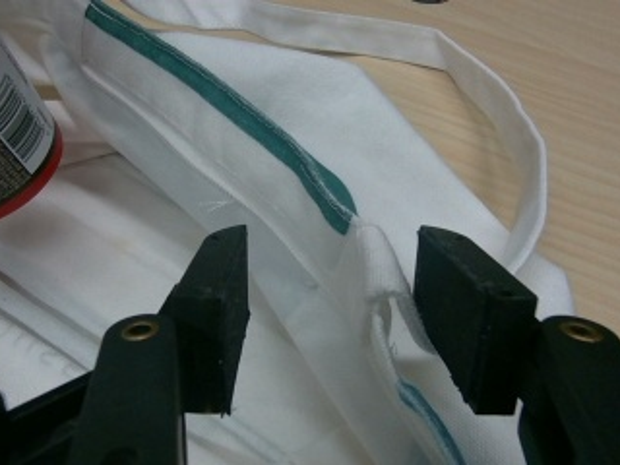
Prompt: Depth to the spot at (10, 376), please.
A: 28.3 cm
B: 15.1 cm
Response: B: 15.1 cm

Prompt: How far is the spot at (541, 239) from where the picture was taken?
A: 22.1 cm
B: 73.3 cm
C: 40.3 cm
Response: A: 22.1 cm

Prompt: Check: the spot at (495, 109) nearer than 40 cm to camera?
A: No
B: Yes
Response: B: Yes

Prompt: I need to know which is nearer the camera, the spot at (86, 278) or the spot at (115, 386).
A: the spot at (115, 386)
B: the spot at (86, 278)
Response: A: the spot at (115, 386)

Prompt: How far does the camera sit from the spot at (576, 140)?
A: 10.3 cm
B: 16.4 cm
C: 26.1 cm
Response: C: 26.1 cm

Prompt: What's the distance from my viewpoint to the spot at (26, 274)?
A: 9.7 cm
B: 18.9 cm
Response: B: 18.9 cm

